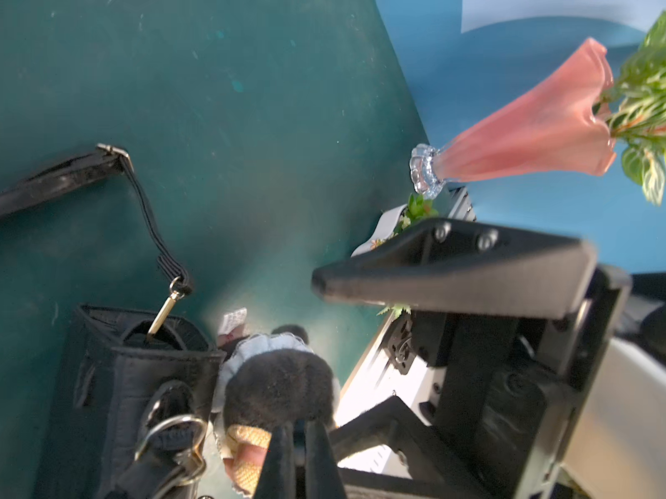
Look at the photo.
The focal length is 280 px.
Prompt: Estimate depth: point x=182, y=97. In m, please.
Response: 0.237

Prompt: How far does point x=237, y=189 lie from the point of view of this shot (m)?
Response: 0.267

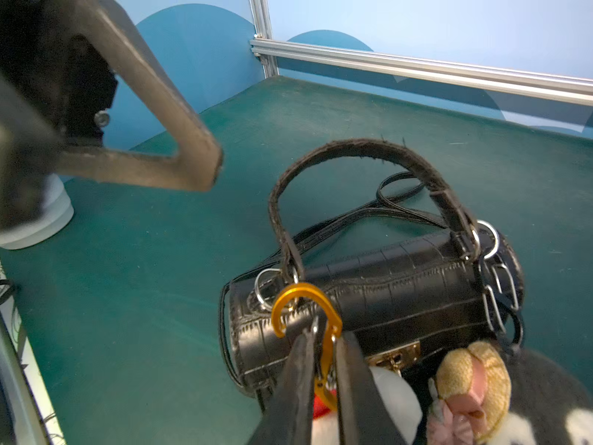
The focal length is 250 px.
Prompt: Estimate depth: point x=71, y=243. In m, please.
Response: 0.407

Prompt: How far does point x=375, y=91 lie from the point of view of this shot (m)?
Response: 0.619

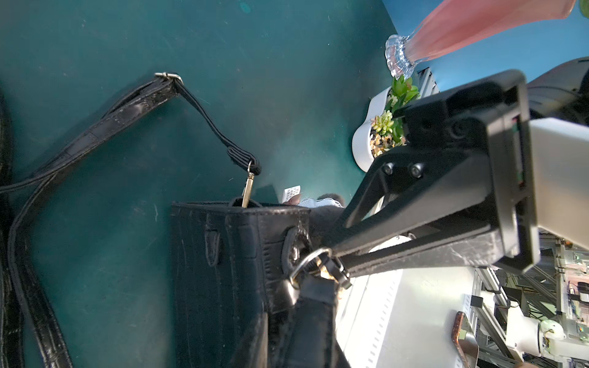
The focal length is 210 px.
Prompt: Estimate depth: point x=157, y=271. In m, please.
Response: 0.183

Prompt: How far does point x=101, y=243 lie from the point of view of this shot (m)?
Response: 0.162

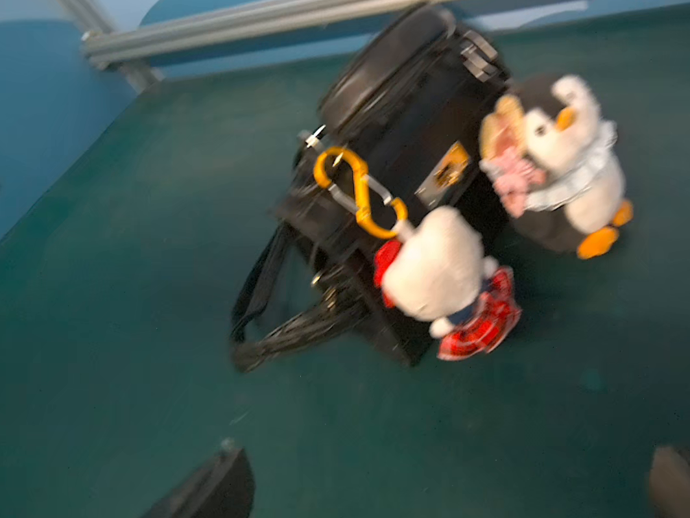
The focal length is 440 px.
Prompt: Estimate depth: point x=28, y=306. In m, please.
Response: 0.593

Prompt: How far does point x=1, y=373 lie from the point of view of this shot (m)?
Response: 0.535

